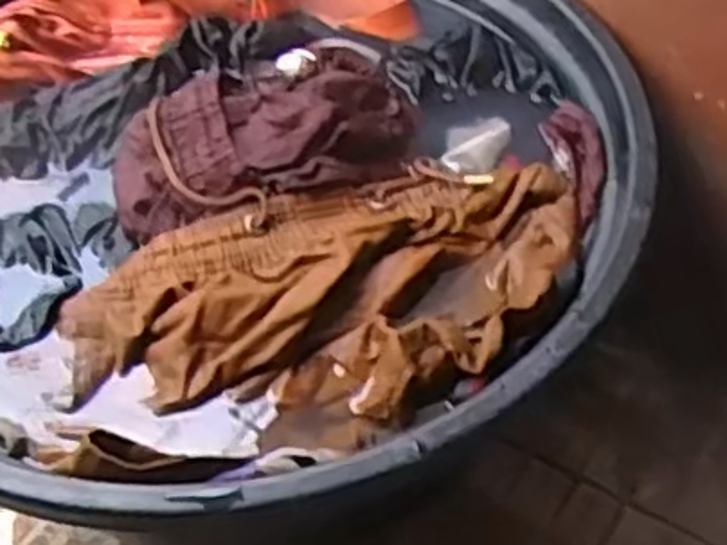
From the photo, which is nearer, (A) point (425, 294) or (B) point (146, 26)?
(A) point (425, 294)

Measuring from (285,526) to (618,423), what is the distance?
281 mm

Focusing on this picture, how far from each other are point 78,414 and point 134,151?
0.20m

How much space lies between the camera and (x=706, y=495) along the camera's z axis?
0.78 meters

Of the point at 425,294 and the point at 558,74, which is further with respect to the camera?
the point at 558,74

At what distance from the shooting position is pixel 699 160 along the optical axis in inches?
29.55

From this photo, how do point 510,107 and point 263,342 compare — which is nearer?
point 263,342

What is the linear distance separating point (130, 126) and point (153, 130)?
0.076ft

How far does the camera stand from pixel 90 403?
0.61 m

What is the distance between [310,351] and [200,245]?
0.11m

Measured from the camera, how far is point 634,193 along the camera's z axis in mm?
647

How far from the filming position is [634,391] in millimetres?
844

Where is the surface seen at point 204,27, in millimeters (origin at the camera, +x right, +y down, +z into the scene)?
(-124, -190, 812)

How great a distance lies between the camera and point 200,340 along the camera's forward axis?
62.0 centimetres

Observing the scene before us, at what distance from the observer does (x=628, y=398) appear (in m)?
0.84

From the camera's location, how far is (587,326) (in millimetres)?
578

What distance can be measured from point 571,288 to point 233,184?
23.1cm

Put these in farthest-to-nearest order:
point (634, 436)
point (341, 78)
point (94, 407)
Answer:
point (634, 436) > point (341, 78) > point (94, 407)

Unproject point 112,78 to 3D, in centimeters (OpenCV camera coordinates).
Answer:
(-18.8, -14.5, 78.1)

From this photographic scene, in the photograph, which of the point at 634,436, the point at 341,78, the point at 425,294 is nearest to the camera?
the point at 425,294

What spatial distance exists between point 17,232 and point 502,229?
326mm

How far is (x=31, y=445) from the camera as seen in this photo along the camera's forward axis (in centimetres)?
59.4

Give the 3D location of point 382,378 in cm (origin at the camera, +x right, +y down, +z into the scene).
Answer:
(1.1, 6.2, 60.0)
